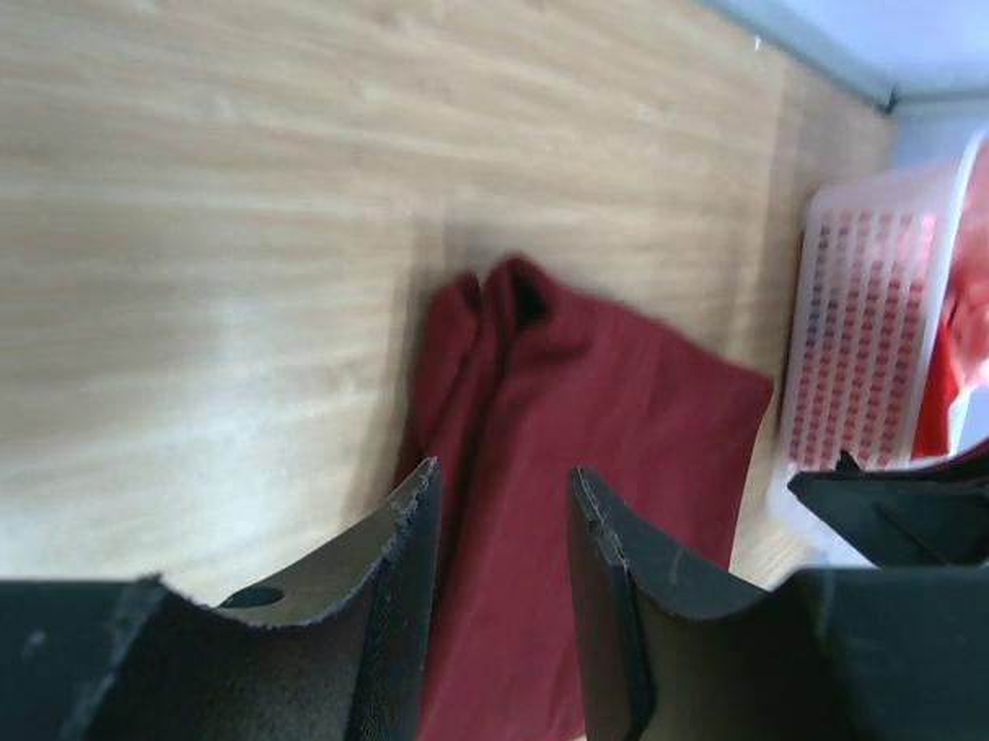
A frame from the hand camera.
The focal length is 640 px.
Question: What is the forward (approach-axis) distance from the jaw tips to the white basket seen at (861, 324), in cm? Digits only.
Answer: 24.1

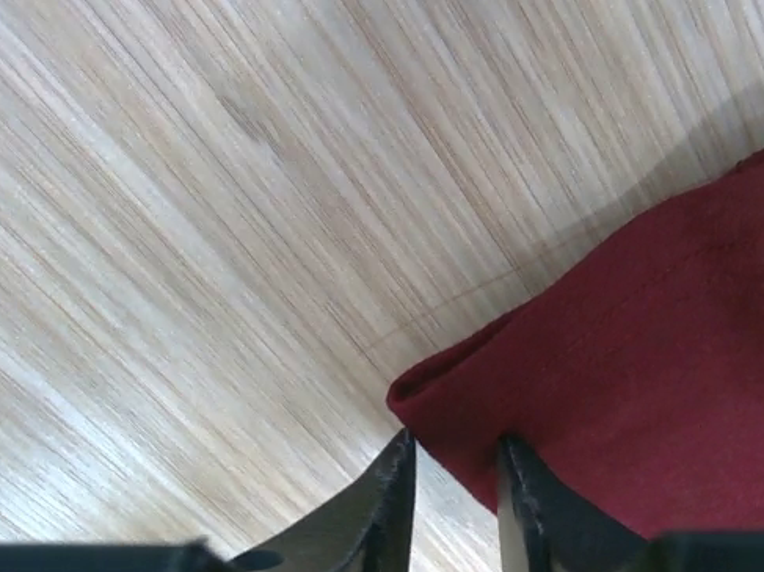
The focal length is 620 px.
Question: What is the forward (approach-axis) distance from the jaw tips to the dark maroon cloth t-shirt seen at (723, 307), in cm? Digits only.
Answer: 1.7

